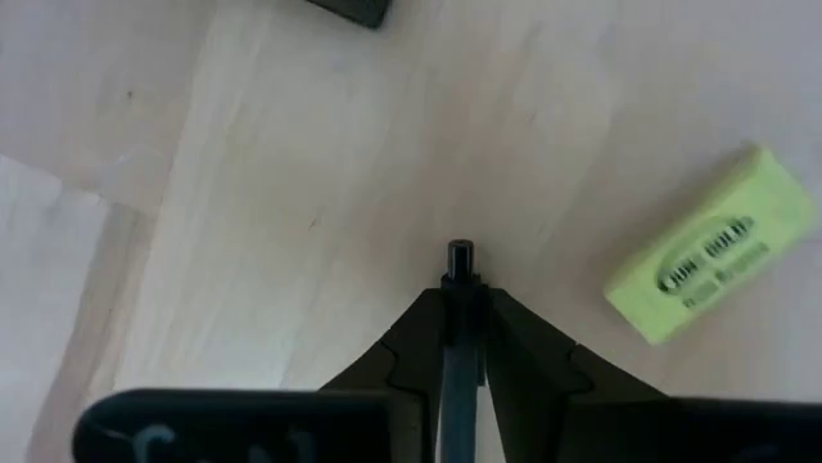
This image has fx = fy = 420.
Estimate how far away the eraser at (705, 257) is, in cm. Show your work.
Actual span: about 4.8 cm
Edge pixels: (632, 324), (793, 178)
Span in pixels = sqrt((793 - 632)^2 + (324 - 178)^2) = 217 px
Distance = focal length * actual span / span in pixels = 420 * 4.8 / 217 = 9.3 cm
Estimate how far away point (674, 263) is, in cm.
10.0
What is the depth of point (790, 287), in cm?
10.4
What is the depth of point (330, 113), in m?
0.097
